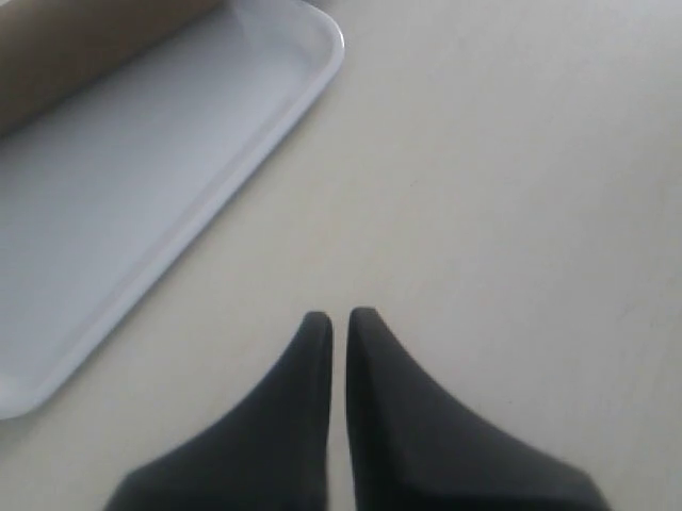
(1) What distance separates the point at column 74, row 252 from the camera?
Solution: Its depth is about 26.2 cm.
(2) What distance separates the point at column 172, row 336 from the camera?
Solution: Its depth is about 24.6 cm.
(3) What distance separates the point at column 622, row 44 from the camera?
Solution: Its depth is about 27.4 cm.
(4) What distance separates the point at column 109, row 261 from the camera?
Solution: Its depth is about 26.0 cm.
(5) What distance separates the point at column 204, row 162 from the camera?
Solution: Its depth is about 27.8 cm.
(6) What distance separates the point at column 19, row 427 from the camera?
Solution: Its depth is about 23.6 cm.
